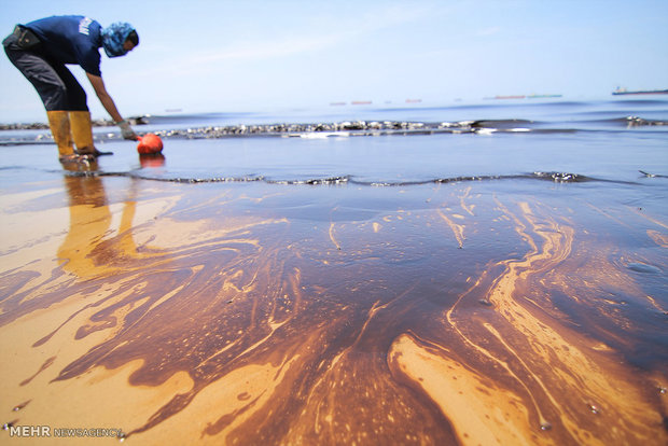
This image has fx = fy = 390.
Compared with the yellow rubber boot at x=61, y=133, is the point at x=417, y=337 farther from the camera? No
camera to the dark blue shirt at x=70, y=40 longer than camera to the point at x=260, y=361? Yes
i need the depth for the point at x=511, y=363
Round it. 38in
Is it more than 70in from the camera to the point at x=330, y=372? No
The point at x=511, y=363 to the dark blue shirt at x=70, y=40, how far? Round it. 129in
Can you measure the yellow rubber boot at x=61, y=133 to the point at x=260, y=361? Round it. 120in
